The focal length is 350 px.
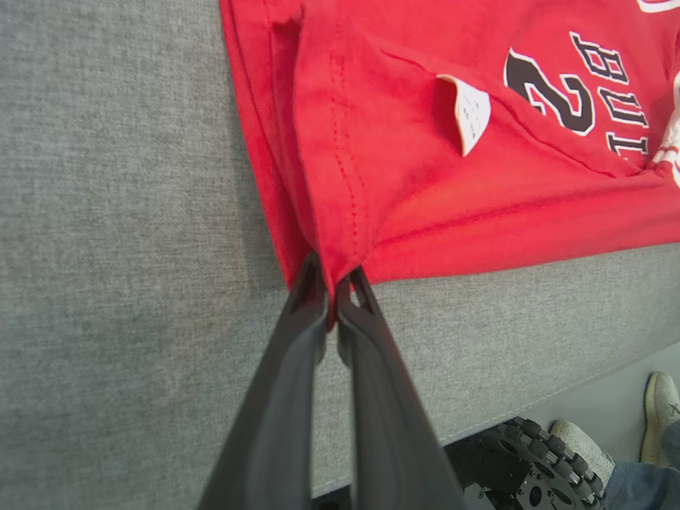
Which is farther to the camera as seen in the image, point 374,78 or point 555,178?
point 555,178

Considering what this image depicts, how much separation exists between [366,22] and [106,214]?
0.394ft

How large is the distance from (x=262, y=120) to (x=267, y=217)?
1.27 inches

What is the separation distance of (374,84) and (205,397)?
12.5 centimetres

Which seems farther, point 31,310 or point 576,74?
point 576,74

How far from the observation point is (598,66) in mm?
216

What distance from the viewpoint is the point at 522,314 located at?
0.181 metres

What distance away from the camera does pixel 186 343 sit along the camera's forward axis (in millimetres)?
107

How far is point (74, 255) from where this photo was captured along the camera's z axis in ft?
0.301

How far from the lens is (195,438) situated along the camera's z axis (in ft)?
0.362

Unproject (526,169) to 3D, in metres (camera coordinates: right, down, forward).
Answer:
(0.091, -0.042, 0.173)

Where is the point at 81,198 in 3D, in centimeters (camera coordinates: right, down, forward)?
(-7.3, -1.6, 9.2)

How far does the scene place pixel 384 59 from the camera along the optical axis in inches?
5.14

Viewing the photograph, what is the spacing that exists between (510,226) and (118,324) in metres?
0.167

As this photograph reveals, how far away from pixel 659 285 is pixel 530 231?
161mm

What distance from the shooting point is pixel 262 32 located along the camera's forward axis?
0.376 feet

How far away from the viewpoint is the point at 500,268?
17.2 centimetres

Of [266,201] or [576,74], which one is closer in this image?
[266,201]

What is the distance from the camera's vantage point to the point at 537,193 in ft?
0.567

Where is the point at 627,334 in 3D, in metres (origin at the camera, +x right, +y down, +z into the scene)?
(0.194, 0.054, 0.241)

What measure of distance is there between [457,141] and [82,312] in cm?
14.9

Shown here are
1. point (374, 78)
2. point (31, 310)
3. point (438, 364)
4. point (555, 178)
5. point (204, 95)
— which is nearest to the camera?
point (31, 310)

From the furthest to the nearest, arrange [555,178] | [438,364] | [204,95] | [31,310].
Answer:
1. [555,178]
2. [438,364]
3. [204,95]
4. [31,310]
